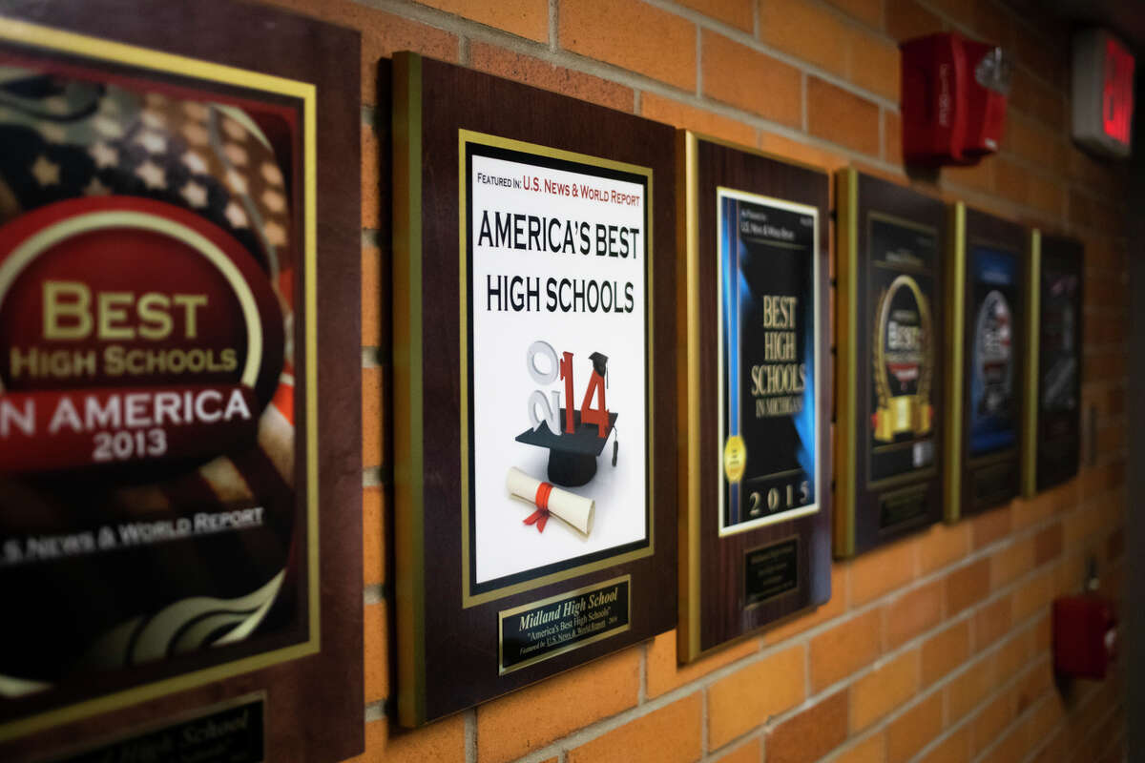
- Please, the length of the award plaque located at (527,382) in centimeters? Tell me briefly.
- Probably 37.0 centimetres.
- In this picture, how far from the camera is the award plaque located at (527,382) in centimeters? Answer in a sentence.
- The camera is 78.2 centimetres from the award plaque located at (527,382).
